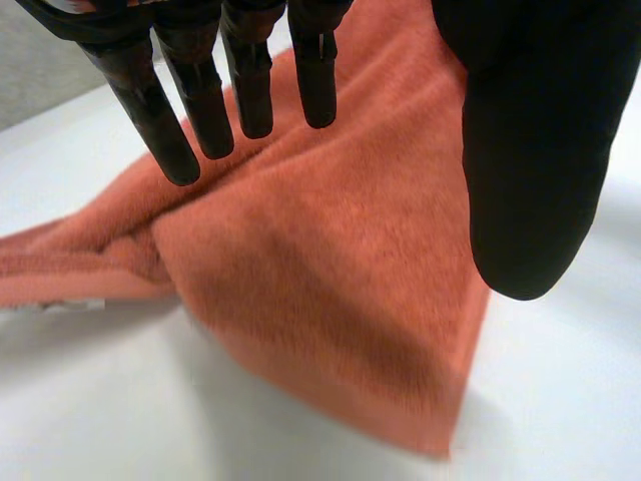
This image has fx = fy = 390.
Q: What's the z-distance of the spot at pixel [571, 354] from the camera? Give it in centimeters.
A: 21.2cm
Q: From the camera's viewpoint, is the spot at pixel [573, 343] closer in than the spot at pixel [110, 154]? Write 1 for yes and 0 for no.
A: 1
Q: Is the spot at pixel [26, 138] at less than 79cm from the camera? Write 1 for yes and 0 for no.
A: 1
